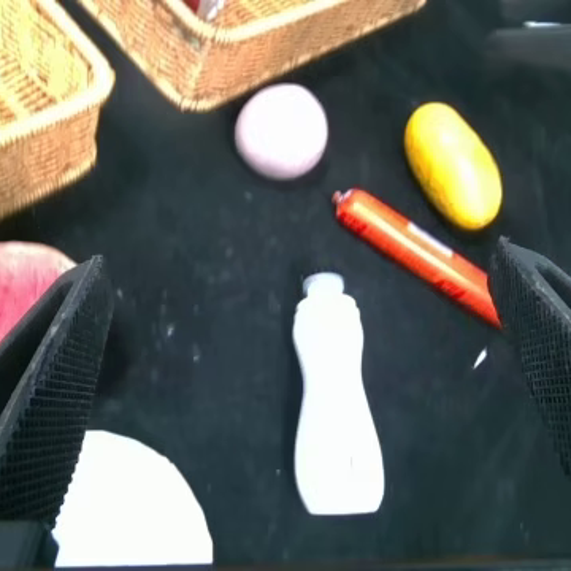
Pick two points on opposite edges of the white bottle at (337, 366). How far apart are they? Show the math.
True size ≈ 13.8 cm
Edges: (337, 274), (339, 514)
Apparent size = √((339 - 337)² + (514 - 274)²) = 240 px
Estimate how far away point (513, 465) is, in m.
0.343
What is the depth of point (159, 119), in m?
0.363
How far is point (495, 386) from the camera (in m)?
0.369
